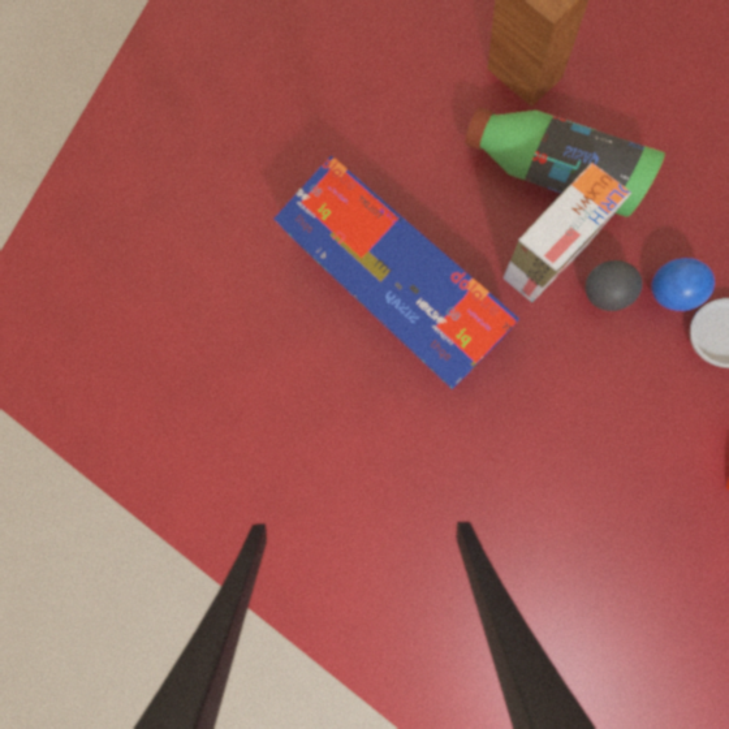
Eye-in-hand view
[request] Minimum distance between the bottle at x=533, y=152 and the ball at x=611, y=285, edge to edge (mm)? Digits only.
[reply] 37
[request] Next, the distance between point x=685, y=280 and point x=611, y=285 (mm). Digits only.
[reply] 50
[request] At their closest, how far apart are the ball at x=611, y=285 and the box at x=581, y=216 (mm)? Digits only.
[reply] 17
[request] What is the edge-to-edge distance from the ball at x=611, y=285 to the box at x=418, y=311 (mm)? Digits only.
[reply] 62
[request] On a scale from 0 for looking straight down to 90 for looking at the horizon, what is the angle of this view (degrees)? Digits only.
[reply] 12
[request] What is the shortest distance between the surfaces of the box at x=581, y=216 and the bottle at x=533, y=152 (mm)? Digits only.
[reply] 14
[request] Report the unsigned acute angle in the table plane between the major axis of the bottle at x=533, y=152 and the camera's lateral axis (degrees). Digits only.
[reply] 27
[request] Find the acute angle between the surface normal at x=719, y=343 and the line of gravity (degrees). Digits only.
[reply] 0
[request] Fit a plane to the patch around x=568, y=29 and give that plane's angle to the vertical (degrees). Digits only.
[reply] 0
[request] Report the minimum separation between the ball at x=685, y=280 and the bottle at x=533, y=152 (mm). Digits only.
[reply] 47
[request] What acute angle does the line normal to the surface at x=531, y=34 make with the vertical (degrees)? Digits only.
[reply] 90
